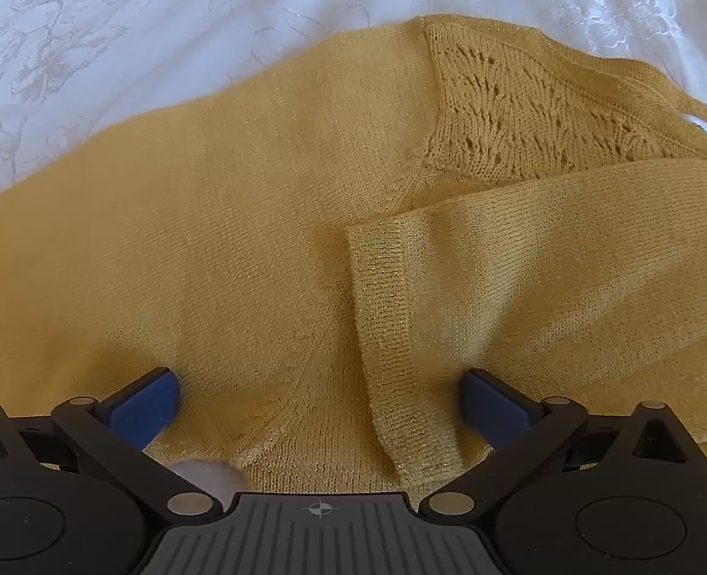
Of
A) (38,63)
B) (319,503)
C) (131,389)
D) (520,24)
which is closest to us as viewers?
(319,503)

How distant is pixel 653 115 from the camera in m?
0.14

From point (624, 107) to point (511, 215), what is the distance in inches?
2.88

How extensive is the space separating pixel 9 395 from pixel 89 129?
0.410ft

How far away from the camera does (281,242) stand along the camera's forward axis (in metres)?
0.14

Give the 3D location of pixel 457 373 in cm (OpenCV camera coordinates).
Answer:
(3.1, 2.5, 12.6)

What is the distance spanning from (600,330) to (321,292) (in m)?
0.09

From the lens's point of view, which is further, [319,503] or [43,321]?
[43,321]

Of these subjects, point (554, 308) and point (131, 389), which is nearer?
point (131, 389)

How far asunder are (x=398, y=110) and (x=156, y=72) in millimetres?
119

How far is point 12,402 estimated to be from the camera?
12.7 centimetres

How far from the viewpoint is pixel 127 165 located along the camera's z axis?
0.16 metres

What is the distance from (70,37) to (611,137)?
29.5 centimetres

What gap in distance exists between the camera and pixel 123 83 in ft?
0.59

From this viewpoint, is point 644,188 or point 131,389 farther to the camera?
point 644,188

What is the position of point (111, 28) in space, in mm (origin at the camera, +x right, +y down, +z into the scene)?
(-138, -151, 197)

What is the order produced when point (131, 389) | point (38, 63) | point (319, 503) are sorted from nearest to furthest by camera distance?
point (319, 503), point (131, 389), point (38, 63)

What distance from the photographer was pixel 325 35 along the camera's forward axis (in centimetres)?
17.0

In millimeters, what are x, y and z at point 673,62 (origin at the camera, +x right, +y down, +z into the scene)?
(161, -107, 154)

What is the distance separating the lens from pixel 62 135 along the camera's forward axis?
0.17 metres

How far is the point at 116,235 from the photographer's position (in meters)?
0.15

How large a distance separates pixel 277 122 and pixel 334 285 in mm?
68

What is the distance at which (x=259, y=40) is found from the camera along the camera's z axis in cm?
17.5
